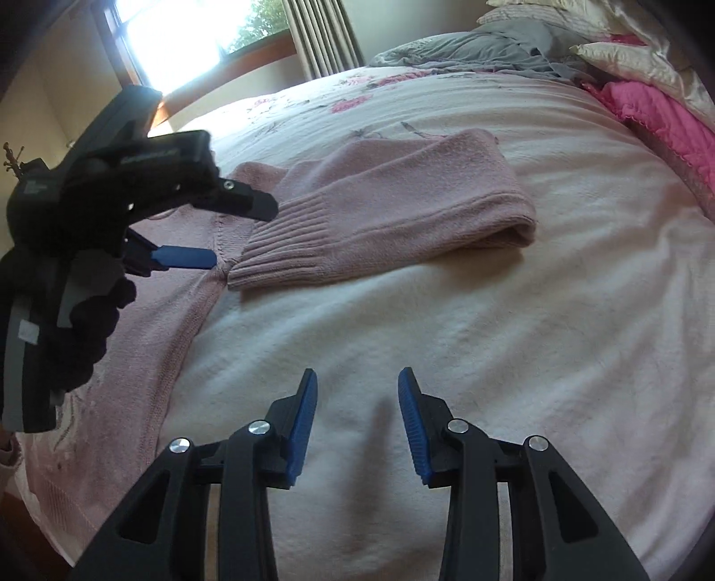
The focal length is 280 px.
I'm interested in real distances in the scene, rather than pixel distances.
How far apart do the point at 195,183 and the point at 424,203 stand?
146 millimetres

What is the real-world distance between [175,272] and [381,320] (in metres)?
0.24

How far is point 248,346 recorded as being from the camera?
0.16 meters

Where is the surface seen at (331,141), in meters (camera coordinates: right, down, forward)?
(-0.031, -0.190, 0.277)

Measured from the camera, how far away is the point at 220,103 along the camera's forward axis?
1.35m

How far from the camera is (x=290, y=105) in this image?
1.883ft

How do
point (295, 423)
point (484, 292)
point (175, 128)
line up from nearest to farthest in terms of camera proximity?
point (295, 423)
point (484, 292)
point (175, 128)

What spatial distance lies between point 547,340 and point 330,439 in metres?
0.12

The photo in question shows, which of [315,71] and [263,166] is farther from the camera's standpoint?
[315,71]

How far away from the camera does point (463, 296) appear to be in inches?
5.66

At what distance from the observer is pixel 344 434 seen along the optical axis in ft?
0.40

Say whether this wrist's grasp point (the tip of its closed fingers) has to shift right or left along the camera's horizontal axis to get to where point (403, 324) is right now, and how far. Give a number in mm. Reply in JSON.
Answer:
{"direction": "right", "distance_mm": 23}

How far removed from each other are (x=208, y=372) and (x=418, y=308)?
0.14 meters

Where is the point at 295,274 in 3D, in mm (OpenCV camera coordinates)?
(-43, -20, 183)

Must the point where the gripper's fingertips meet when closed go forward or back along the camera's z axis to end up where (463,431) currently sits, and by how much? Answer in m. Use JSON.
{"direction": "back", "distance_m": 0.056}

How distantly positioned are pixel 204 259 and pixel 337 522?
22.3cm

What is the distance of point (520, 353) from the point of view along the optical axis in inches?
4.69

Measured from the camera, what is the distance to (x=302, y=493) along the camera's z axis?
0.11 metres

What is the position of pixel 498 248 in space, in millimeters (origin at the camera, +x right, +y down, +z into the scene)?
(88, -35, 153)

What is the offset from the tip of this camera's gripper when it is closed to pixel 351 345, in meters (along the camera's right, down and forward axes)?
(-0.004, -0.015, 0.016)

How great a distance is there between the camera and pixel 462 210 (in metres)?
0.16

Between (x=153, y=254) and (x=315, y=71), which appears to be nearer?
(x=153, y=254)

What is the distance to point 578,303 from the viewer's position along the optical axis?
0.398ft

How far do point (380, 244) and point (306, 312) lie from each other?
0.213 feet

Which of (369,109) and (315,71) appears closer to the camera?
(369,109)

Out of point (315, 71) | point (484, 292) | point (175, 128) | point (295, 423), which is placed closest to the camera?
point (295, 423)

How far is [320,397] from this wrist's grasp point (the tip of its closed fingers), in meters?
0.02
